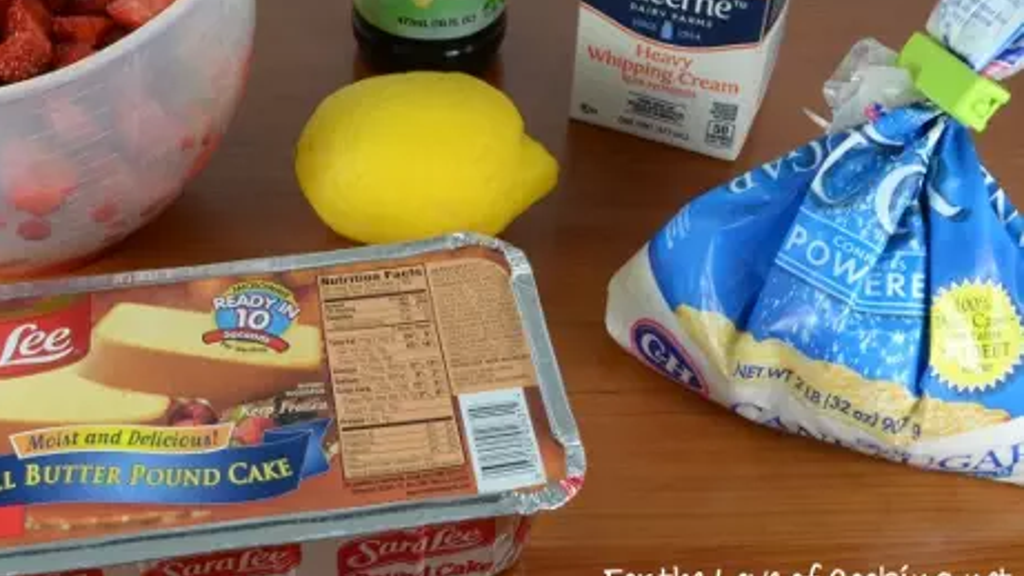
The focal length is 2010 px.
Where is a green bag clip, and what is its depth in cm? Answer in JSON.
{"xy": [951, 83], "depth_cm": 59.7}
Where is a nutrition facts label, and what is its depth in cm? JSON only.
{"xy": [389, 374], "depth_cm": 59.3}
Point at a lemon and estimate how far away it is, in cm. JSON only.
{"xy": [420, 159], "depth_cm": 65.9}
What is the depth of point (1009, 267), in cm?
61.3
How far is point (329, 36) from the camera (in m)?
0.78
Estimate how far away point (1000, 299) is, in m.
0.61
